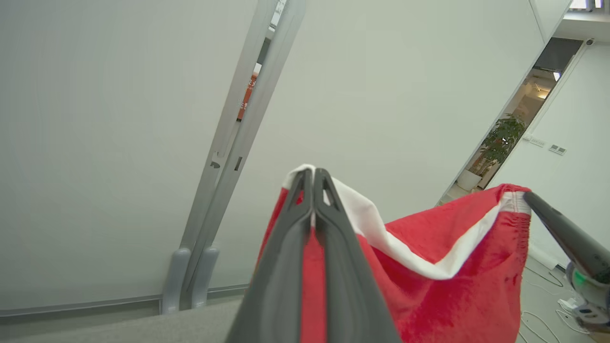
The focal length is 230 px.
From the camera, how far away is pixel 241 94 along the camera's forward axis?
17.76 inches

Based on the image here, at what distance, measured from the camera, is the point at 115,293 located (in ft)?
1.71

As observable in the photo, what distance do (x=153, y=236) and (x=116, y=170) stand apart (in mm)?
177

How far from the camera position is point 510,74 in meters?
0.84

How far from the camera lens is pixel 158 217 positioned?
49.0 cm

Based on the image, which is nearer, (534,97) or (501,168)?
(501,168)

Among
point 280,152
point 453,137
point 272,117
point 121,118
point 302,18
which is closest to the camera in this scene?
point 121,118

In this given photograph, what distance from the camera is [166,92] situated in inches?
15.33

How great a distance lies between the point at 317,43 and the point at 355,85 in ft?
0.48

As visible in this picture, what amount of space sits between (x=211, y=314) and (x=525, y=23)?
1.21 m

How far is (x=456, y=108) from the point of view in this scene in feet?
2.60

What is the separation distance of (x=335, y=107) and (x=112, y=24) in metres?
0.43

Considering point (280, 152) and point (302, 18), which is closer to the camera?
point (302, 18)

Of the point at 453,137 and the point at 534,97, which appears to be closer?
the point at 453,137

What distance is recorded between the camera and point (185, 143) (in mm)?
444

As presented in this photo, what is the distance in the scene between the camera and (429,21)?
0.57 metres

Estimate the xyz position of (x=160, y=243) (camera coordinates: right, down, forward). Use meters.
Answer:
(-0.326, 0.180, 0.520)

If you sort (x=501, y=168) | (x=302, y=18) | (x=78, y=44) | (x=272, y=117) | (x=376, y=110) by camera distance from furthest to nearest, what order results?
(x=501, y=168) > (x=376, y=110) > (x=272, y=117) > (x=302, y=18) > (x=78, y=44)

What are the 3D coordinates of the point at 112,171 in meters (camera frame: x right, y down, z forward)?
(-0.343, 0.014, 0.407)

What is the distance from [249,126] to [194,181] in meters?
0.16

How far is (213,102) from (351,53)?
31.7 cm

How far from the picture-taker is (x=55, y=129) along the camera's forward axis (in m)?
0.34

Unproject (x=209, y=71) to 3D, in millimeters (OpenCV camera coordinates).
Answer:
(-166, -162, 405)
